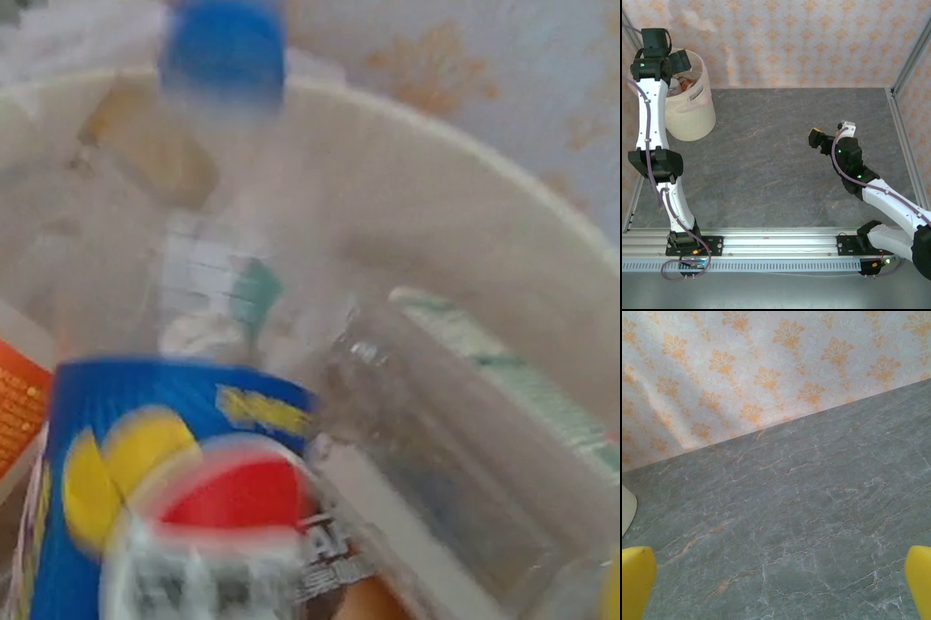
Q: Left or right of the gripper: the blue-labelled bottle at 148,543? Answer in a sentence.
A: For alignment with the blue-labelled bottle at 148,543, the direction of travel is left.
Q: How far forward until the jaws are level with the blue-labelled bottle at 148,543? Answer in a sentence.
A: Looking down the gripper's axis, the fingertips are behind the blue-labelled bottle at 148,543 by 0.020 metres.
